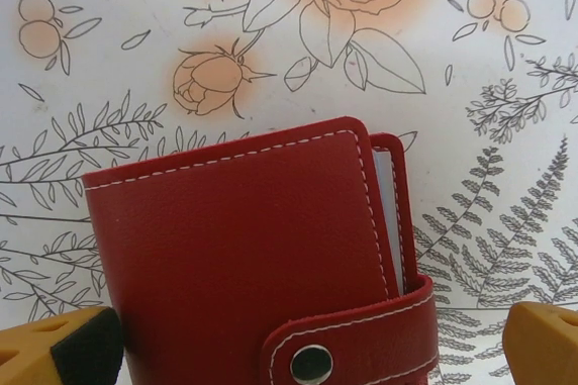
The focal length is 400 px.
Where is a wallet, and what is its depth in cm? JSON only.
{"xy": [272, 297], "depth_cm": 8.9}
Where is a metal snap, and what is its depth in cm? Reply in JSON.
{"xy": [312, 363], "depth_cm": 8.8}
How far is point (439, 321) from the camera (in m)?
0.121
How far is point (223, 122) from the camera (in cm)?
11.0
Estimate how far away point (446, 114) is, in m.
0.115
